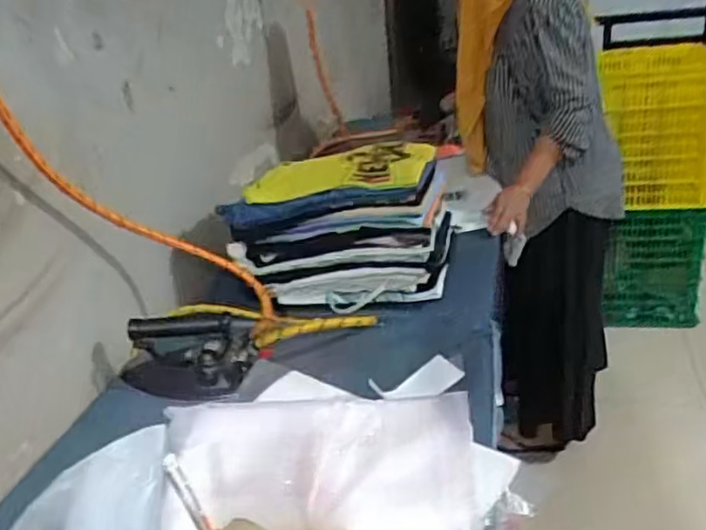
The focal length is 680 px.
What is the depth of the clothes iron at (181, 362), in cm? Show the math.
Edge pixels: (123, 368), (251, 368)
Physical size across the line of sight ≈ 19.7 cm
Size in the image = 251 - 123 = 128 px
Depth = focal length × physical size / size in the image = 680 × 19.7 / 128 = 104.7 cm
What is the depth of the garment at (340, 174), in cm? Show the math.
Edge pixels: (252, 182), (433, 160)
Physical size across the line of sight ≈ 34.6 cm
Size in the image = √((433 - 252)² + (182 - 160)²) = 182 px
Depth = focal length × physical size / size in the image = 680 × 34.6 / 182 = 129.3 cm
